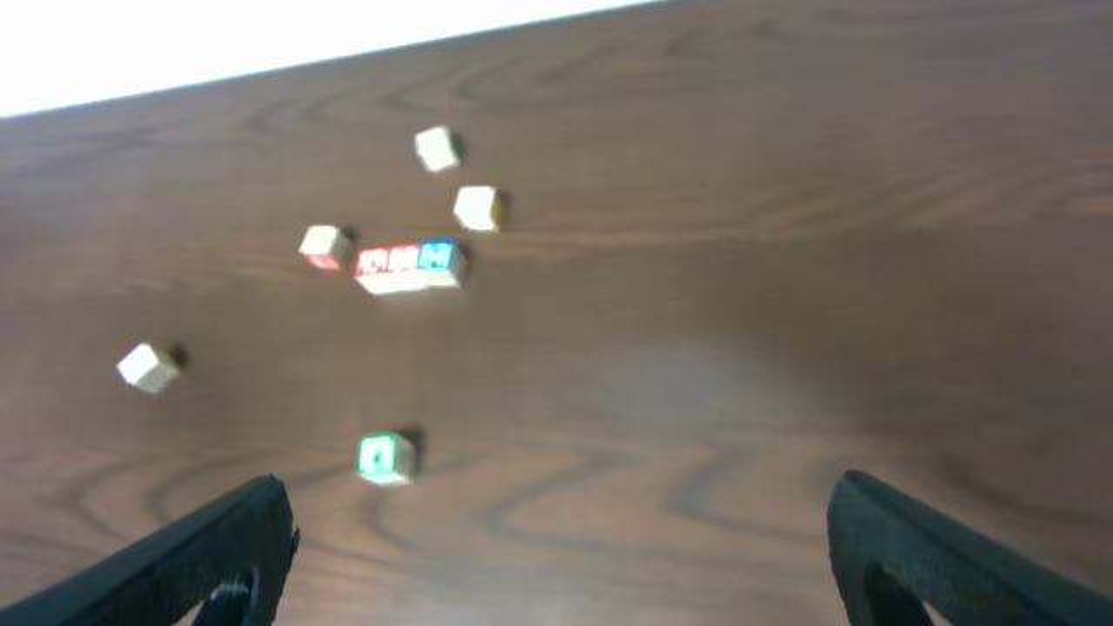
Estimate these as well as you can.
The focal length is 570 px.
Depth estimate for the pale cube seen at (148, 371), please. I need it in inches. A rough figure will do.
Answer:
Approximately 20 inches.
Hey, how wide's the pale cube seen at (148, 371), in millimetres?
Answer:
Approximately 44 millimetres.
